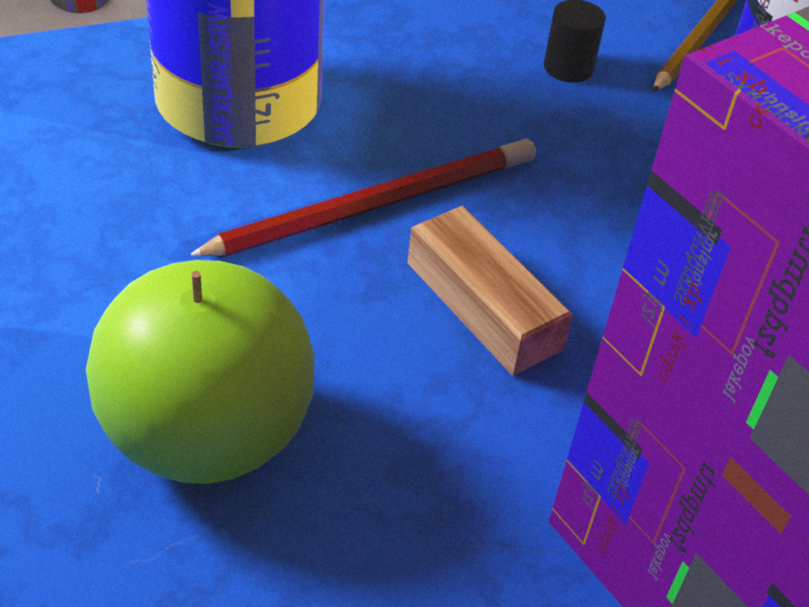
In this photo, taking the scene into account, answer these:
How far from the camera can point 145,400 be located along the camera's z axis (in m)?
0.331

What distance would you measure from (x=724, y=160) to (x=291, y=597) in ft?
0.583

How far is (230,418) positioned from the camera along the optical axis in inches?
13.11

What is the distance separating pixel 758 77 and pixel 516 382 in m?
0.183

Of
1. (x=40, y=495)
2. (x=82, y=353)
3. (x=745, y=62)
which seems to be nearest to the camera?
(x=745, y=62)

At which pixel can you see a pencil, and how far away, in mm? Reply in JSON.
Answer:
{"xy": [366, 200], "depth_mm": 452}

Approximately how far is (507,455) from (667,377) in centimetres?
10.4

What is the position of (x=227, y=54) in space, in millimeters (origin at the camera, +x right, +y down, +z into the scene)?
(-63, -89, 439)

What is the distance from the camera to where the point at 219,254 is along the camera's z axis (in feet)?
1.417

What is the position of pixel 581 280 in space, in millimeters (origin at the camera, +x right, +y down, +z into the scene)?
(64, -8, 442)

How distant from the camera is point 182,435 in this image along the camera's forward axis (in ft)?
1.091

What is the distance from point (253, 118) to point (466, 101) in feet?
0.317

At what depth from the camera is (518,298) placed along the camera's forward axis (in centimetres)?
40.6

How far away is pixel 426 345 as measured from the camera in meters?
0.415

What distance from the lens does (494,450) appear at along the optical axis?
15.25 inches

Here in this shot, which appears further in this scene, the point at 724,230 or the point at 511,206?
the point at 511,206

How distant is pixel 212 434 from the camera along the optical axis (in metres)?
0.333

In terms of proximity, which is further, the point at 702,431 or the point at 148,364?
the point at 148,364
